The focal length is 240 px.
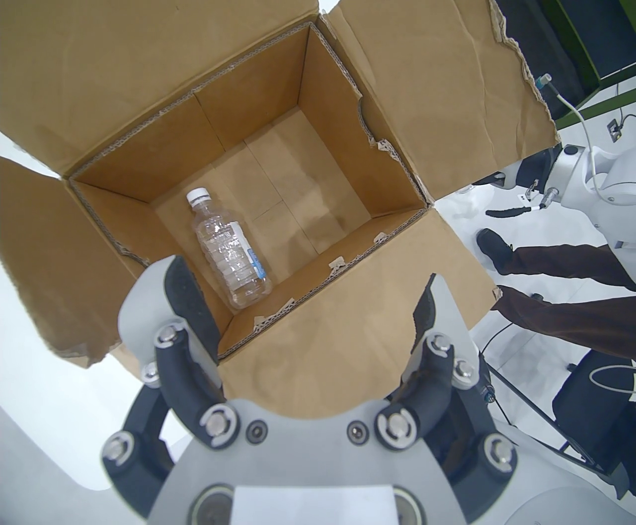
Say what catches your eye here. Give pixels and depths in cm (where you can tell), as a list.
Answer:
- cardboard box (248,114): 31.6 cm
- clear plastic water bottle (232,253)

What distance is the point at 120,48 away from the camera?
17.7 centimetres

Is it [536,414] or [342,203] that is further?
[536,414]

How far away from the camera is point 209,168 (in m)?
0.371

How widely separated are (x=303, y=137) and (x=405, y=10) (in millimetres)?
212

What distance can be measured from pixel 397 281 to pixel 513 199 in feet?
4.503

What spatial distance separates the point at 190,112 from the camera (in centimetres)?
24.5

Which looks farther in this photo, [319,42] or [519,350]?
[519,350]

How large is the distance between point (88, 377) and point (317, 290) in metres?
0.431

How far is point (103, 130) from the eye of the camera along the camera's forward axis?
205 mm

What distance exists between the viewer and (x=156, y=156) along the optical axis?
27.3 centimetres

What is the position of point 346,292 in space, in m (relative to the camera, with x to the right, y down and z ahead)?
(0.039, 0.029, 0.248)

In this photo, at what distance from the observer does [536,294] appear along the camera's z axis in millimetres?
1204

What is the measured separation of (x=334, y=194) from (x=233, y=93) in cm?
20.2

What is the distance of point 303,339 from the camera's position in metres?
0.244

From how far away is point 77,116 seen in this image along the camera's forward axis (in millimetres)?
187

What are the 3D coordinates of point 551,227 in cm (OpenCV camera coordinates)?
(132.9, -19.9, 121.6)

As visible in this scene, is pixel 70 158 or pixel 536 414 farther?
pixel 536 414
